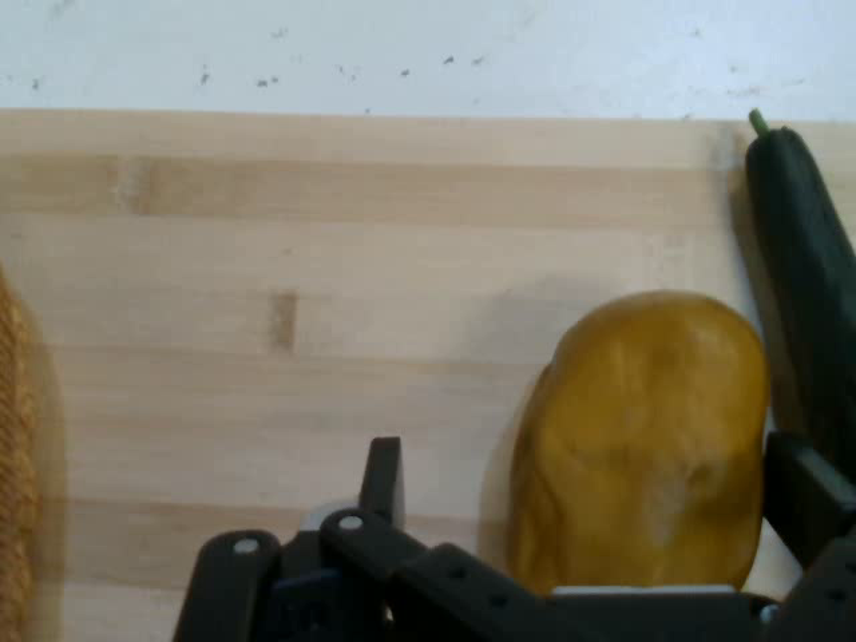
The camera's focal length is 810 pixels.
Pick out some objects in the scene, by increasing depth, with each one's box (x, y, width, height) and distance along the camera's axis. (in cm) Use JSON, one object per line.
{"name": "yellow potato", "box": [507, 292, 262, 302], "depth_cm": 18.6}
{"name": "orange woven basket", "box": [0, 273, 37, 369], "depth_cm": 22.8}
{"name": "dark green cucumber", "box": [746, 111, 110, 372], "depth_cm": 23.4}

